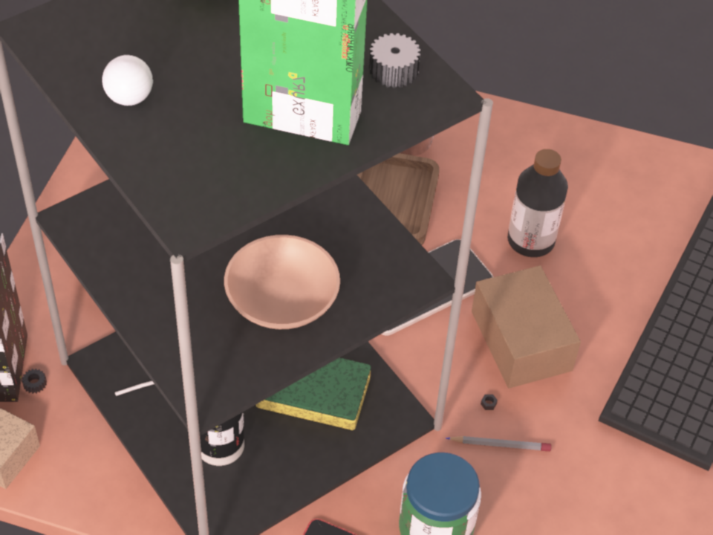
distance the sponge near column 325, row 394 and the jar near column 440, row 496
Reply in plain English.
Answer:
It comes to 0.20 m.
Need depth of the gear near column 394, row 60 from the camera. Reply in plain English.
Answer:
Approximately 1.19 m.
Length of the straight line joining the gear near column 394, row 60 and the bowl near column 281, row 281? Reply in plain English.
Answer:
approx 0.29 m
